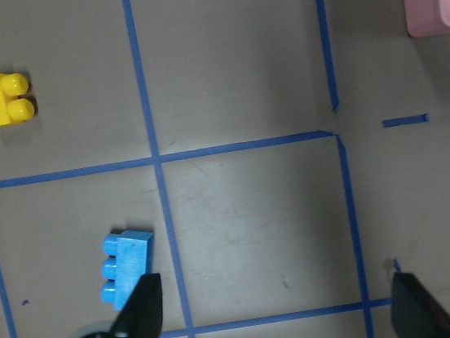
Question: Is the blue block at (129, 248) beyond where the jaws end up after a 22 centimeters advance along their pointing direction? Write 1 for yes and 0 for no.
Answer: 1

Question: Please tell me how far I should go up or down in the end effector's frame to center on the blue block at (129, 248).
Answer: 10.7 centimeters down

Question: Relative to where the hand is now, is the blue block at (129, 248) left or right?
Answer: left

